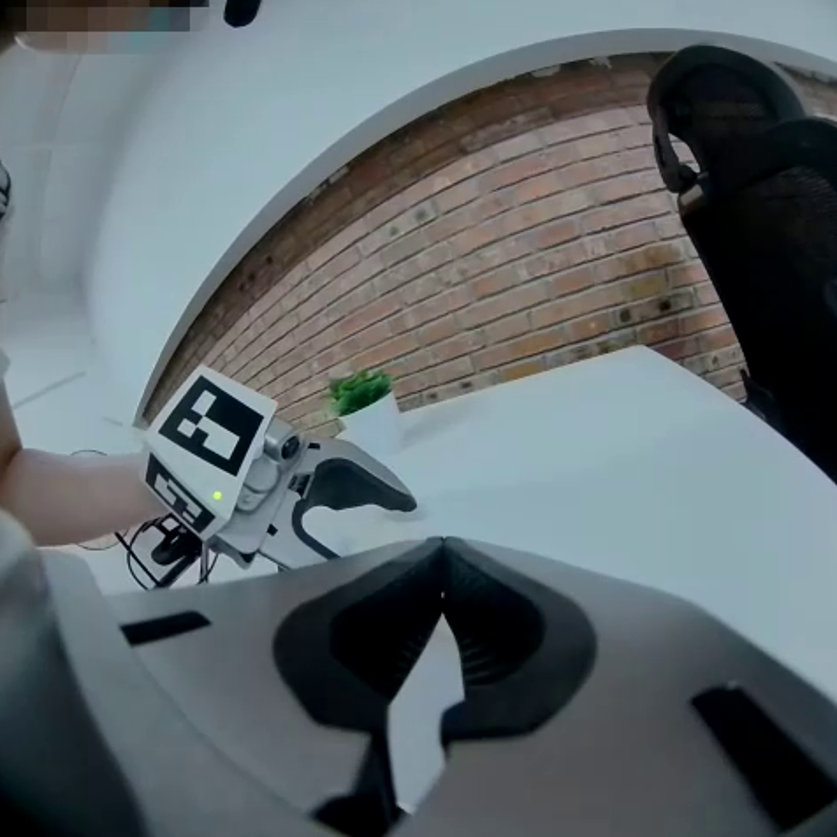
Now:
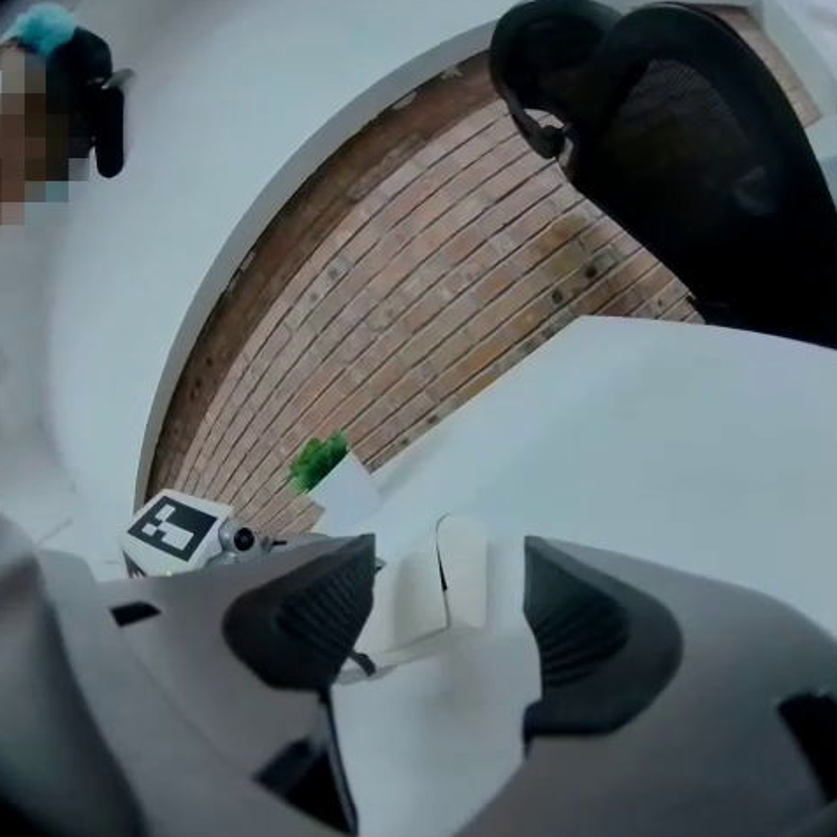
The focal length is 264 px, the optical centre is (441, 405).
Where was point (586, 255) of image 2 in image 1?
[666, 288]
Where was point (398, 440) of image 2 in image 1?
[427, 392]
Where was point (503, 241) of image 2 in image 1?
[596, 244]
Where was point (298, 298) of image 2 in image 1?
[378, 226]
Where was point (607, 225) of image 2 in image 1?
[697, 268]
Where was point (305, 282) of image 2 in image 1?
[390, 213]
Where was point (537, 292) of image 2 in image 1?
[608, 304]
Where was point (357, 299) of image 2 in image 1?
[436, 248]
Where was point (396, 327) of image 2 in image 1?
[464, 288]
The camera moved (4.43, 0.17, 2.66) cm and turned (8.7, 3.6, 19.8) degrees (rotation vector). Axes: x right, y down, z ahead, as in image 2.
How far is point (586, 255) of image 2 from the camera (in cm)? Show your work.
Same point in image 1: (666, 288)
Lens distortion: too large to triangulate
Depth by eye ≈ 56.1 cm
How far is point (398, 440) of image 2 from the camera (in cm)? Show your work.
Same point in image 1: (427, 392)
Lens distortion: small
With the camera's turn undone = (427, 392) rotated by (-8.7, -3.6, -19.8) degrees = (414, 440)
Disparity in x = 414 − 398 = 16 px
Pixels from centre = 414 − 441 = -27 px
Depth = (focal length × move right − pixels from centre × move ahead) ÷ disparity = (264 × 4.43 − (-27) × 2.66) ÷ 16 = (1169.52 − (-71.82)) ÷ 16 = 1241.34 ÷ 16 = 77.6 cm
